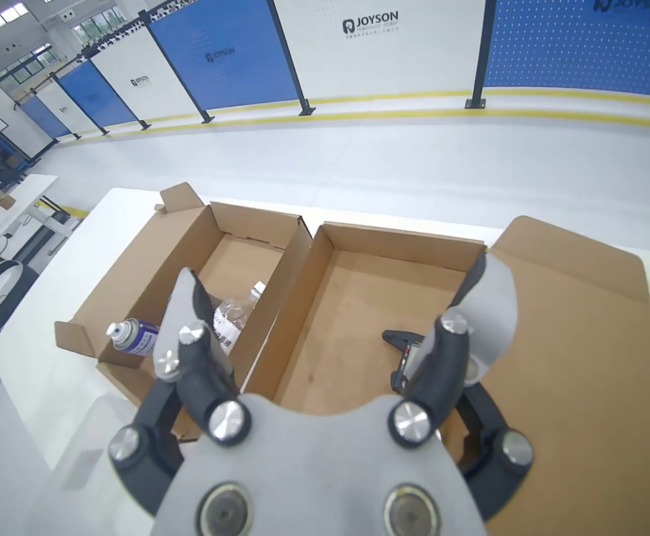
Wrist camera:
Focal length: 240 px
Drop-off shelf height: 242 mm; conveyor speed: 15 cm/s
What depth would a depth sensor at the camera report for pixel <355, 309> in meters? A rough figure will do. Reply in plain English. Estimated at 0.3 meters.
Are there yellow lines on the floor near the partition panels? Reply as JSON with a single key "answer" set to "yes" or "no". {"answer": "yes"}
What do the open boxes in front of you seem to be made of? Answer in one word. Cardboard
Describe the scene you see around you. Two open brown boxes sit side by side on a white table, with a clear bottle and a spray can at the left one and a dark tool in the right one. Gripper fingers reach in from the bottom of the view. Behind the table is a pale floor with yellow lines and a row of blue and white partition panels.
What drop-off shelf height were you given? 242 mm
